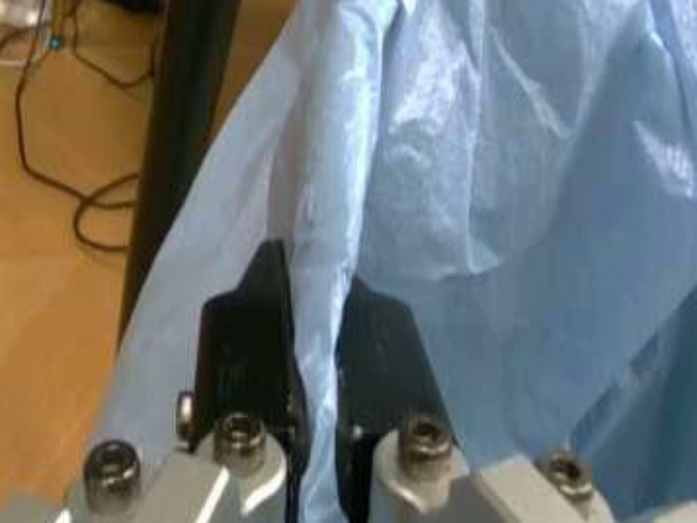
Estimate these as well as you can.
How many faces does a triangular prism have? Five.
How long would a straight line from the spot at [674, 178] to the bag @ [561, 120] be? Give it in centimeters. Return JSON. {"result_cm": 2.6}
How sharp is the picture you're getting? It's somewhat soft and grainy, with fine detail smeared.
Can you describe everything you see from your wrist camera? My two dark gripper fingers are closed around a fold of thin, shiny, crinkled sheet material that fills much of the view. To the left there is a long dark bar, and beyond it a warm-toned surface with a dark cable looping across it. Metal bolts and light-coloured parts of my gripper show along the bottom edge.
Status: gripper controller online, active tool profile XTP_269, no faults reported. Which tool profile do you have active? XTP_269.
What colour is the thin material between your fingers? Light blue.
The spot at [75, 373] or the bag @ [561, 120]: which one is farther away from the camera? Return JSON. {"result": "spot at [75, 373]"}
